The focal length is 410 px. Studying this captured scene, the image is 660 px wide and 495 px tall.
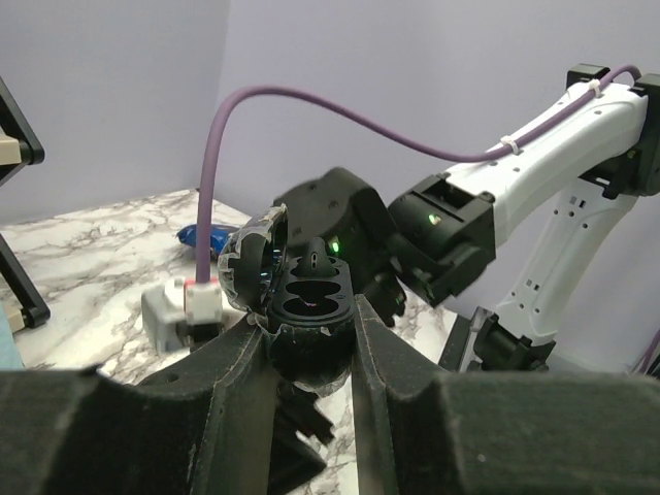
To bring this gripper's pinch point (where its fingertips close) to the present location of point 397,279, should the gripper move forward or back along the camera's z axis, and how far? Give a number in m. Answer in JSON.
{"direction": "forward", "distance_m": 0.145}

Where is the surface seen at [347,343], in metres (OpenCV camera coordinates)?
(0.004, 0.024, 0.105)

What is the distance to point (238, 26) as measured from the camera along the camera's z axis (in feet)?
2.932

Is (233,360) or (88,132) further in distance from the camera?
(88,132)

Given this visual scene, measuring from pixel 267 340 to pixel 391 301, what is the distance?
19.5 centimetres

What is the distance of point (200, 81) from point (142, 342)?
2.114 ft

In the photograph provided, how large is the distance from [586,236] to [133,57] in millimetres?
795

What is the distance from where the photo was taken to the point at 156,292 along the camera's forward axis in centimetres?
22.7

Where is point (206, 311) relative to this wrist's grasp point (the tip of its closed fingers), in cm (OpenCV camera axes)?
(-6.1, 1.3, 6.7)

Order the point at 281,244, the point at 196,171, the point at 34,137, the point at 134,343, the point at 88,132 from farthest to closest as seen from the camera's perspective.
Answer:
the point at 196,171 > the point at 88,132 > the point at 134,343 > the point at 34,137 > the point at 281,244

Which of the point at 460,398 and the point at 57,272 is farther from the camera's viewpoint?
the point at 57,272

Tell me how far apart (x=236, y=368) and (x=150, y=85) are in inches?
34.40

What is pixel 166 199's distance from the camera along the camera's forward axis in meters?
0.922

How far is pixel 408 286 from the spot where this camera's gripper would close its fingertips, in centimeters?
15.8

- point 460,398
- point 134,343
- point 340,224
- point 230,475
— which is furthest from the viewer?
point 134,343

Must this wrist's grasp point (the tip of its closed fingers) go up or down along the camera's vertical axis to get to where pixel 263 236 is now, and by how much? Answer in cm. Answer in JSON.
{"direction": "up", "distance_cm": 2.3}

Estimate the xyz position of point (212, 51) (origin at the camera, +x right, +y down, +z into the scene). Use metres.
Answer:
(-0.270, -0.453, 0.903)

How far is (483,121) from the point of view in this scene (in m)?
0.729

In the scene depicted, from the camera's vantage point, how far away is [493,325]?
0.506m

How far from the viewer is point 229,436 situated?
0.070 metres

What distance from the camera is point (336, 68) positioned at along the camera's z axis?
0.821m

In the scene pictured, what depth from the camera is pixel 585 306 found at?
741mm

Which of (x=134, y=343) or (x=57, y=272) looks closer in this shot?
(x=134, y=343)

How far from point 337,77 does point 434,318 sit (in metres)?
0.521

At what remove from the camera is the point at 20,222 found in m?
0.677

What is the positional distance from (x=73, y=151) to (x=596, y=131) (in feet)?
2.591

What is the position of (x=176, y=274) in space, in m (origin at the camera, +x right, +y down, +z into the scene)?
(-0.258, 0.037, 0.666)
